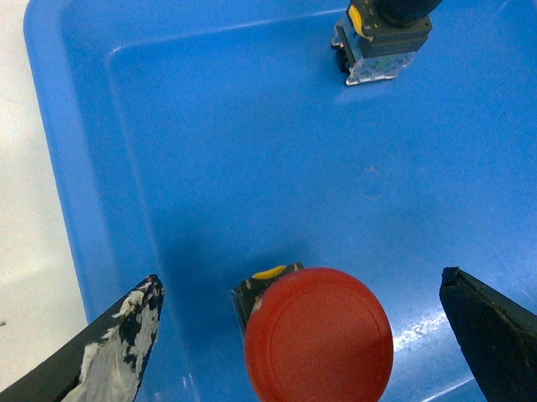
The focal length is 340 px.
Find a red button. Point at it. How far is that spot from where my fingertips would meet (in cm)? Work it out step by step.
Where the fingertips would meet: at (305, 286), depth ≈ 10.0 cm
Red button: at (319, 336), depth ≈ 8.4 cm
Forward = object depth - fingertip depth = 8.4 - 10.0 = -1.6 cm
Right of the fingertips ≈ 0.2 cm
Down from the fingertips ≈ 0.9 cm
Distance = sqrt(forward^2 + right^2 + down^2) = sqrt((-1.6)^2 + 0.2^2 + 0.9^2) = 1.8 cm
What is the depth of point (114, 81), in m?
0.167
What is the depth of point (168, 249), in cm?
15.3
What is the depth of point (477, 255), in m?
0.182
